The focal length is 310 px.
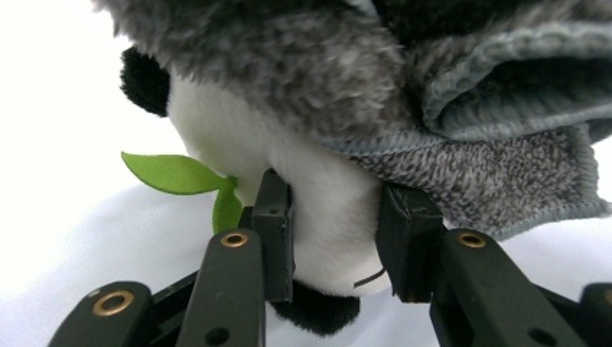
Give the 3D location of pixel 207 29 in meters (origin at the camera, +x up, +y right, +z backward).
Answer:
(0.042, -0.029, -0.090)

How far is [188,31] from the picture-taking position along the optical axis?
0.299 ft

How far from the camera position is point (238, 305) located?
0.168 feet

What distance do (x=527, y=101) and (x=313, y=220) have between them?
6.9cm

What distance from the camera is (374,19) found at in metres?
0.10

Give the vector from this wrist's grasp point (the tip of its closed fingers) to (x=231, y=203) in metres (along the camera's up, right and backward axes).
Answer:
(-0.004, -0.038, -0.005)

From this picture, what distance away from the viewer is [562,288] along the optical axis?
0.21 metres

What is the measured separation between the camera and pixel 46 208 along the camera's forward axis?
0.477ft

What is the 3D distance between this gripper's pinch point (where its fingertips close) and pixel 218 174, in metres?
0.04

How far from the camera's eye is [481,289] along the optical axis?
5.4cm

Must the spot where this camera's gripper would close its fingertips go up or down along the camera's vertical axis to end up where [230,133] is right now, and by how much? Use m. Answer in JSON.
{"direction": "up", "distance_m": 0.020}

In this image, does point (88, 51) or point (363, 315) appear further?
point (88, 51)

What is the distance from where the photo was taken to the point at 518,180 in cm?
11.2

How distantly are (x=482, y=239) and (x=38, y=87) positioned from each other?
0.787ft

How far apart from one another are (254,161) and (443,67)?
6.4cm

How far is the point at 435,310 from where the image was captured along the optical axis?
2.84 inches

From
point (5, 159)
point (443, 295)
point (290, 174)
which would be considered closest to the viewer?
point (443, 295)

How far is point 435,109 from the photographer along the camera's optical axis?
3.71 inches

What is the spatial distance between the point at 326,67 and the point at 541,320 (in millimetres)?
75

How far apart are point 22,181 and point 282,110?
0.465 ft

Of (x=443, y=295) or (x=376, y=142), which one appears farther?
(x=376, y=142)

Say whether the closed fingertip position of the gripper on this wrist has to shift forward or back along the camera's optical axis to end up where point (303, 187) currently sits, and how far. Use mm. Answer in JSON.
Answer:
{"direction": "back", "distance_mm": 24}

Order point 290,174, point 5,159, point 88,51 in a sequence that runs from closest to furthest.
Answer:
1. point 290,174
2. point 5,159
3. point 88,51

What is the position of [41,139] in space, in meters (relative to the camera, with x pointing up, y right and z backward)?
(0.018, -0.141, -0.166)

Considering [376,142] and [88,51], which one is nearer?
[376,142]

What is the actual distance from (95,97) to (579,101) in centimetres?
23.3

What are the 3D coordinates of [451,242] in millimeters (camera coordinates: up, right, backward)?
(-15, 31, -67)
